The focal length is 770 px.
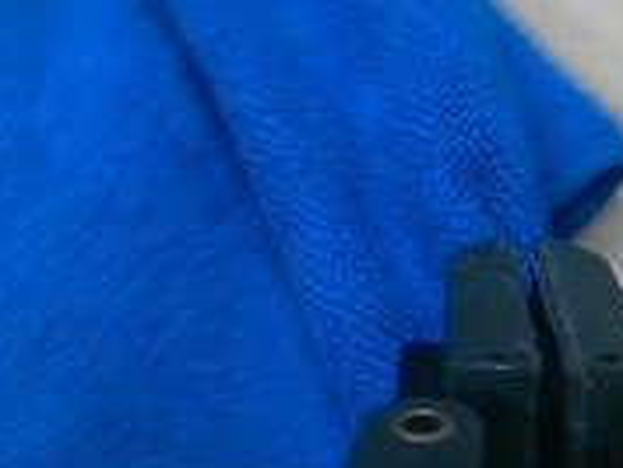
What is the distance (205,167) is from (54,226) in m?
0.028

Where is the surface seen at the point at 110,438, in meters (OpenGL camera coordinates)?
(-0.029, -0.030, -0.119)

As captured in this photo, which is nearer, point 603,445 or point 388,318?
point 603,445

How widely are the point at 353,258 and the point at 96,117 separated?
0.071 meters

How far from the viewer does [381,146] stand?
0.425 ft

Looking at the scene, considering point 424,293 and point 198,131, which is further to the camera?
point 198,131

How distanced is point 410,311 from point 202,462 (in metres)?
0.038

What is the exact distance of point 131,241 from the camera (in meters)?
0.139

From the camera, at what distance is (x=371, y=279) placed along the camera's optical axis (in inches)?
4.30

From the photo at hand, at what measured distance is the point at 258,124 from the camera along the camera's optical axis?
0.441 ft

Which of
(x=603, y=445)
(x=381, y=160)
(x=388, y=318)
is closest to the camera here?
(x=603, y=445)

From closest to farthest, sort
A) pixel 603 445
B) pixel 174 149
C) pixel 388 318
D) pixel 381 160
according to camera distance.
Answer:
pixel 603 445 < pixel 388 318 < pixel 381 160 < pixel 174 149

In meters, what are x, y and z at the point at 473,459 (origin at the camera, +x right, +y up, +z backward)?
(0.014, -0.019, -0.063)

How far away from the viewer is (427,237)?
115 mm

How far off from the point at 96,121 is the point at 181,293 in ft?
0.145

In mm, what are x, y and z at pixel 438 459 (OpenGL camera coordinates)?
(11, -19, -63)

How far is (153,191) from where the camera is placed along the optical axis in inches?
5.72

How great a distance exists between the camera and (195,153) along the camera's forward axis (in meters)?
0.152

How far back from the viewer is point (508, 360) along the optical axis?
0.073 meters

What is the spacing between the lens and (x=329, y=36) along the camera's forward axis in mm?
149

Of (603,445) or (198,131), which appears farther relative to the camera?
(198,131)

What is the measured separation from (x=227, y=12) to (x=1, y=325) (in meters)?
0.070

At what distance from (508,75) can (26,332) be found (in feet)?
0.308
